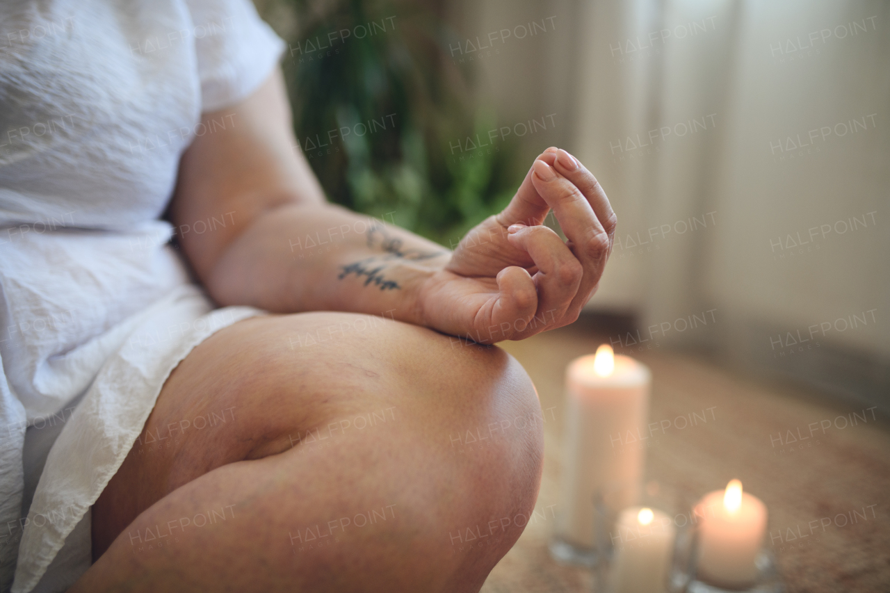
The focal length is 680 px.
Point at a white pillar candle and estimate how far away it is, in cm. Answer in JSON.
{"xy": [601, 439], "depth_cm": 55.7}
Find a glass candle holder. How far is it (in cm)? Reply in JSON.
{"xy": [701, 584], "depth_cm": 50.5}
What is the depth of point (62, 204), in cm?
37.4
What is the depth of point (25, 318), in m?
0.34
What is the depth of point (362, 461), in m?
0.28
